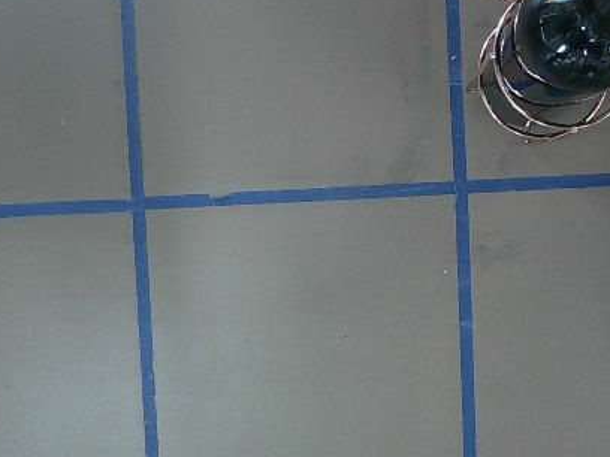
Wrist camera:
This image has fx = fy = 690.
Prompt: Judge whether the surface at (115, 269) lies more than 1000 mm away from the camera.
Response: Nope.

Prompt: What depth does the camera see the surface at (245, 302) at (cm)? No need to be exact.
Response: 53 cm.

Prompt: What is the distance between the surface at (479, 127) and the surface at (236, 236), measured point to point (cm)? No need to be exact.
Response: 20 cm.

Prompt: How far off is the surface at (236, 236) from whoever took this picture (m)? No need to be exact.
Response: 0.53 m.

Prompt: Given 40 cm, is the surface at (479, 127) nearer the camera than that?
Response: Nope.

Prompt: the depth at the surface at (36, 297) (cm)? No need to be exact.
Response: 55 cm.

